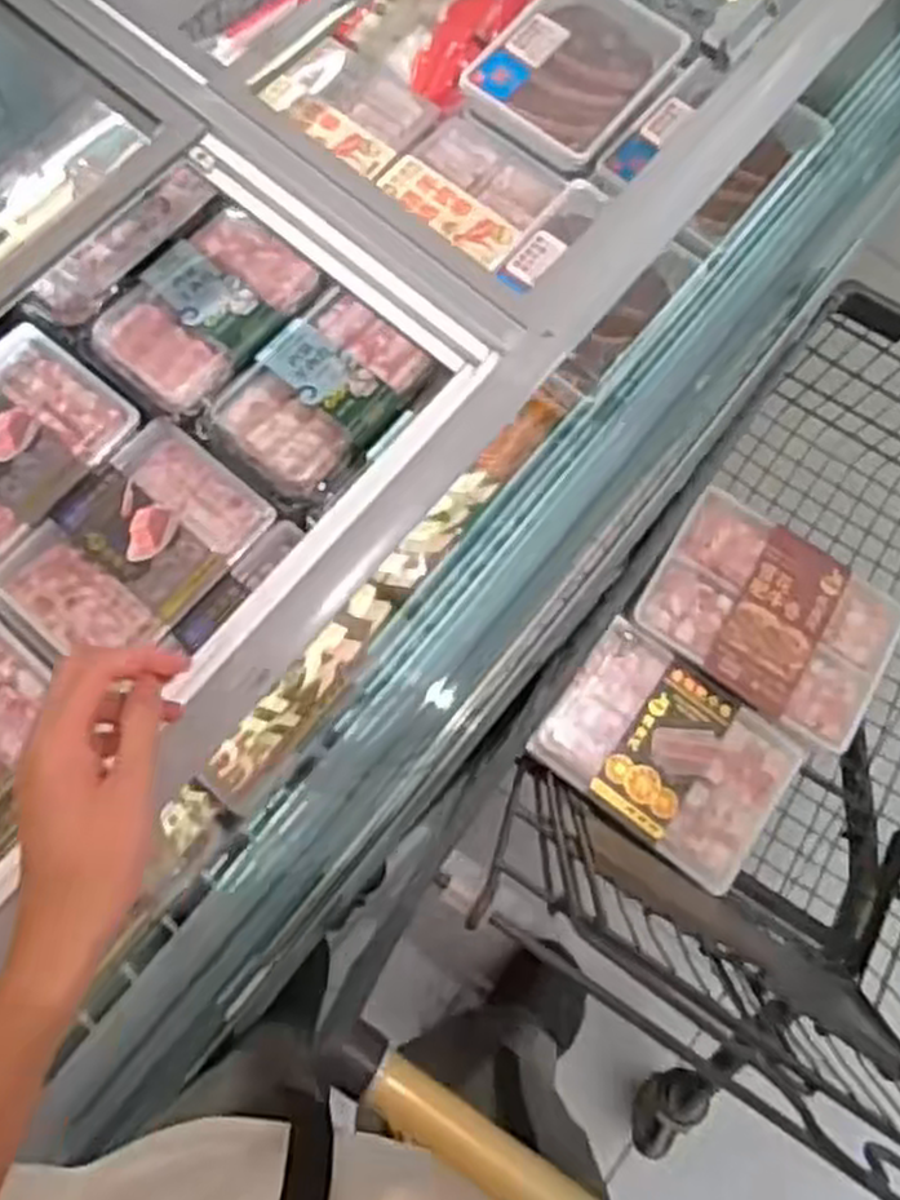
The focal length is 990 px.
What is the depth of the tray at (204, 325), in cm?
104.3
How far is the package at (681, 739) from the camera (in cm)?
95.7
